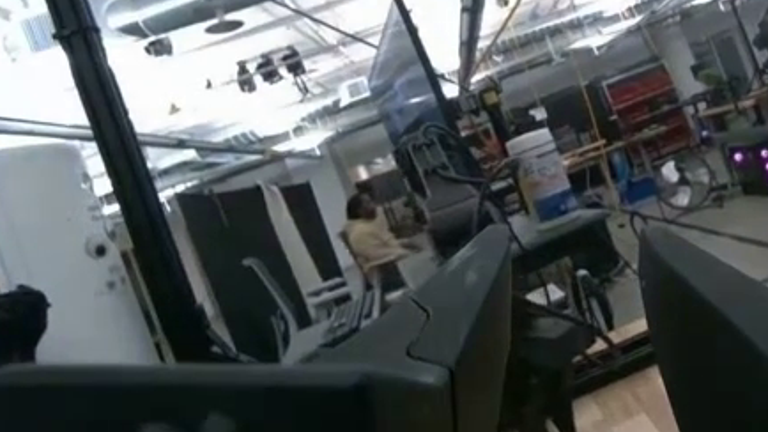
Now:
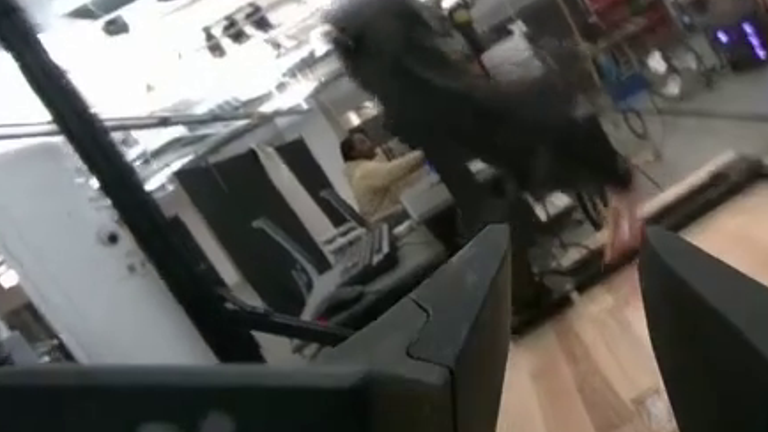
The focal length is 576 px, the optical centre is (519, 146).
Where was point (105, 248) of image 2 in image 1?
[90, 259]
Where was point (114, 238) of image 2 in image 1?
[101, 250]
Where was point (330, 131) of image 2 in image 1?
[337, 182]
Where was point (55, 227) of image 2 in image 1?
[48, 229]
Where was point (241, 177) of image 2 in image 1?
[242, 212]
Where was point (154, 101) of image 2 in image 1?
[175, 122]
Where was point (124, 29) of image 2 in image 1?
[167, 50]
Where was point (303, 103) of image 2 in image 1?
[316, 149]
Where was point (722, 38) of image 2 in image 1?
[737, 157]
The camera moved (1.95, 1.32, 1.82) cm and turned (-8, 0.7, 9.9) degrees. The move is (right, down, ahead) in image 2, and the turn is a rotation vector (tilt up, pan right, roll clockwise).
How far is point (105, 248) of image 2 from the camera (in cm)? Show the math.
Match in image 1: (90, 259)
Lens distortion: small
Corrected for the turn = (90, 259) rotated by (8, -0.7, -9.9) degrees = (109, 249)
Shift in x = 109 - 105 = 4 px, too small to triangulate
Estimated depth ≈ 355.8 cm
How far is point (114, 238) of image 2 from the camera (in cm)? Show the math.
Match in image 1: (101, 250)
Lens distortion: small
Corrected for the turn = (101, 250) rotated by (8, -0.7, -9.9) degrees = (117, 239)
Shift in x = 117 - 114 = 3 px, too small to triangulate
Estimated depth ≈ 360.8 cm
